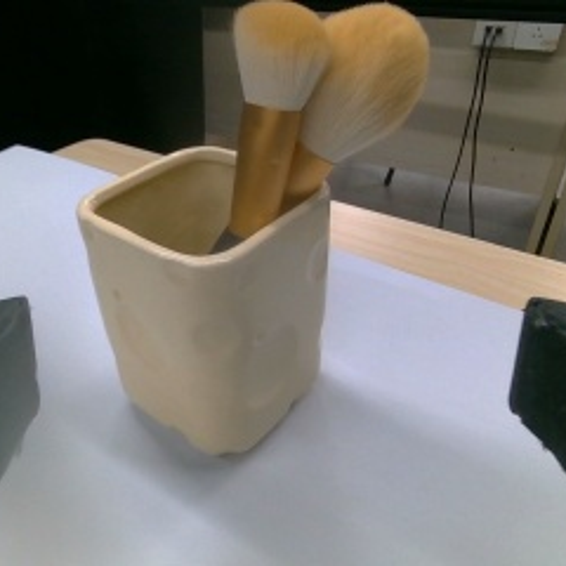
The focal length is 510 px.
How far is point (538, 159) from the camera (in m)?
1.25
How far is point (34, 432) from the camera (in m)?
0.25
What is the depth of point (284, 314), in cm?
19.9
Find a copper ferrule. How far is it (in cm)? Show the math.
Pixel: (267, 126)
Edges: (236, 169), (285, 176)
Span in the image = sqrt((285 - 236)**2 + (176 - 169)**2) = 49 px
True span ~ 1.7 cm
Distance = focal length * true span / span in the image = 510 * 1.7 / 49 = 17.7 cm
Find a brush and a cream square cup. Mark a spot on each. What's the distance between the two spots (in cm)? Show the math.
Brush: at (369, 88), depth ~ 16.3 cm
Cream square cup: at (213, 314), depth ~ 17.3 cm
Gap across the image ~ 8.8 cm
Depth gap = 17.3 - 16.3 = 1.0 cm
Straight-line distance = sqrt(gap across the image**2 + depth gap**2) = sqrt(8.8**2 + 1.0**2) = 8.9 cm
